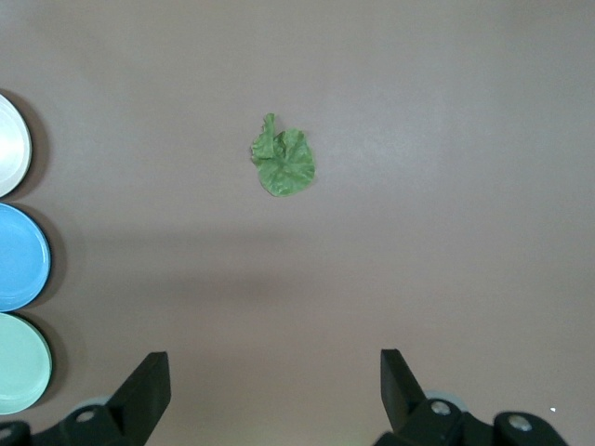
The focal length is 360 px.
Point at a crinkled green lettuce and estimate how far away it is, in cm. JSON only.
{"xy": [282, 160], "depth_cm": 61.2}
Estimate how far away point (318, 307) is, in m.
0.645
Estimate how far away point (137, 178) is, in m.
0.630
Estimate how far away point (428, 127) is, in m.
0.603
